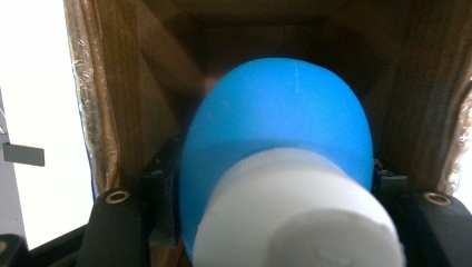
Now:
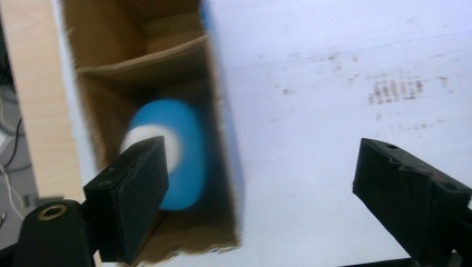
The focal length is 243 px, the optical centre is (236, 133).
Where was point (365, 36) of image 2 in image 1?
out of view
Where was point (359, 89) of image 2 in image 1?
out of view
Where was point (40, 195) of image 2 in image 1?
[11, 141]
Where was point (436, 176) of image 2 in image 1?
on the gripper
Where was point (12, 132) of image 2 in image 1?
out of view
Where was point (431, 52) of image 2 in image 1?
out of view
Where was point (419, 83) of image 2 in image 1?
out of view
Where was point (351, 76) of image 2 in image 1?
out of view
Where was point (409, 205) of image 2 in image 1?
on the gripper
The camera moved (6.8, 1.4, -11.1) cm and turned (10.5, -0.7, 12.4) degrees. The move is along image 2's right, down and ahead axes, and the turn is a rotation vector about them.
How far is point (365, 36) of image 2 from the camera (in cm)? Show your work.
Same point in image 1: out of view, so can't triangulate
Depth ≈ 32.3 cm
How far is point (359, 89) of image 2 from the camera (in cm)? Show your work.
Same point in image 1: out of view, so can't triangulate
Depth ≈ 32.8 cm
